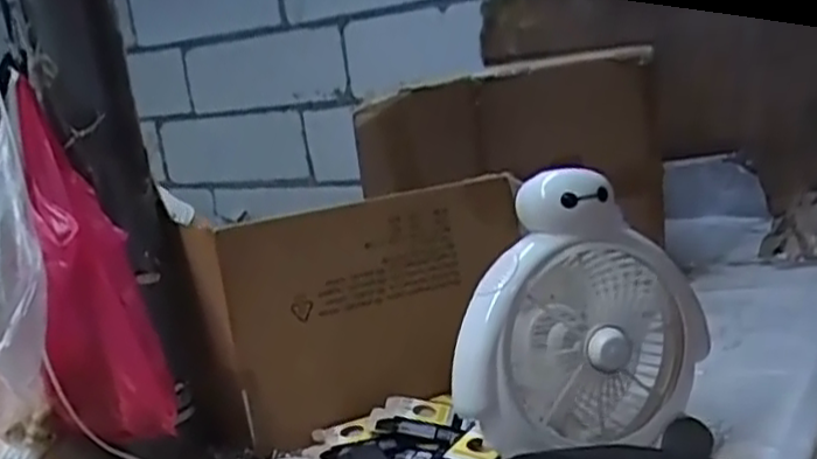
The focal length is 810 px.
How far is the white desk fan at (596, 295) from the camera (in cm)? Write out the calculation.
Opposite edges: (580, 167), (580, 447)
Actual size ≈ 25.5 cm
Size in the image = 447 - 167 = 280 px
Distance = focal length · actual size / size in the image = 810 · 25.5 / 280 = 73.8 cm
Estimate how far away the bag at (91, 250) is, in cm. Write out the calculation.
Opposite edges: (18, 76), (135, 437)
Actual size ≈ 34.6 cm
Size in the image = √((135 - 18)² + (437 - 76)²) = 379 px
Distance = focal length · actual size / size in the image = 810 · 34.6 / 379 = 73.9 cm
